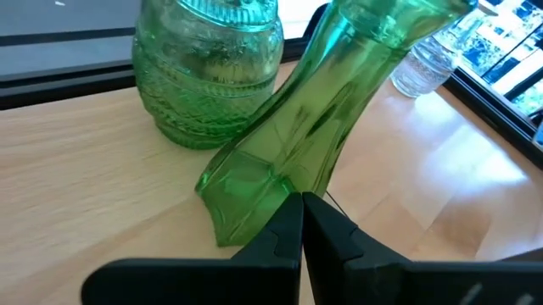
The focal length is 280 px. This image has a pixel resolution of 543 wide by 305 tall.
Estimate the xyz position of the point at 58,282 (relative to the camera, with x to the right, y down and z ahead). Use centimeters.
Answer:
(-8.7, 5.1, 11.0)

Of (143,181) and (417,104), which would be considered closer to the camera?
(143,181)

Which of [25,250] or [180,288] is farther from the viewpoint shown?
[25,250]

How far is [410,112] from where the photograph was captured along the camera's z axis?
39.2 centimetres

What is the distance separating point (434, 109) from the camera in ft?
1.385

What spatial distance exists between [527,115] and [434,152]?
311mm

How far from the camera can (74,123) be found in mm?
156

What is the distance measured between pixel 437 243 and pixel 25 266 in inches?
11.66

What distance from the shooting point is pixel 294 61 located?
355mm

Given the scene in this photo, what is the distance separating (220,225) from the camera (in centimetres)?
14.4

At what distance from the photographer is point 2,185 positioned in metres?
0.124

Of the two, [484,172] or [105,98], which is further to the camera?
[484,172]

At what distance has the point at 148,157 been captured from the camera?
0.159m

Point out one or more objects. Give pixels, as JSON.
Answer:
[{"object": "slim green vase", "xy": [314, 127]}, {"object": "rounder green vase", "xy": [208, 72]}]

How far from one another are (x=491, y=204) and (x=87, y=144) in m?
0.410

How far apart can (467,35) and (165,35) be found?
401 millimetres

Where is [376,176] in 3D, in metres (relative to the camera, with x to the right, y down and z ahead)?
(0.106, 0.022, 0.283)

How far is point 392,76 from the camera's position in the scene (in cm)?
41.7
